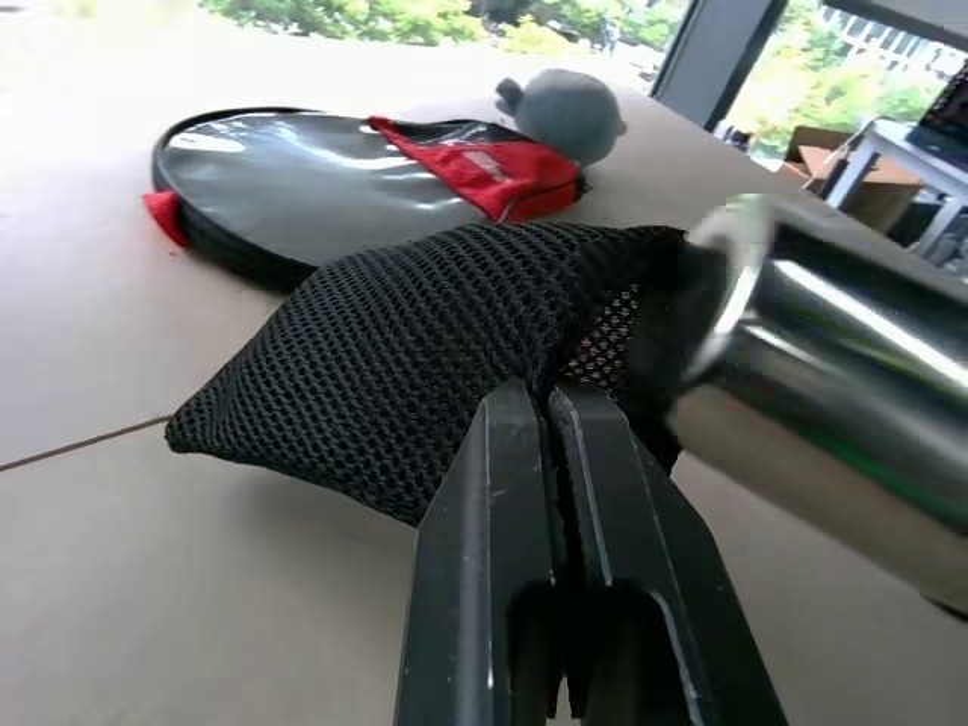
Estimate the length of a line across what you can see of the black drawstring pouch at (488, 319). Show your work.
Actual span ≈ 10.2 cm
Endpoints: (260, 466), (633, 227)
Span in pixels = √((633 - 260)² + (466 - 227)²) = 443 px
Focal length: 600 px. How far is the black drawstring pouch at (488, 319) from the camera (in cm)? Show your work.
Distance from the camera = focal length × actual span / span in pixels = 600 × 10.2 / 443 = 13.8 cm
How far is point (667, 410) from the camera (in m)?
0.10
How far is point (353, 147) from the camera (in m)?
0.38
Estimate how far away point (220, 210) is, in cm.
28.3
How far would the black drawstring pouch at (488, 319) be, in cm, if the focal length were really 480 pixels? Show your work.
Distance from the camera = focal length × actual span / span in pixels = 480 × 10.2 / 443 = 11.1 cm
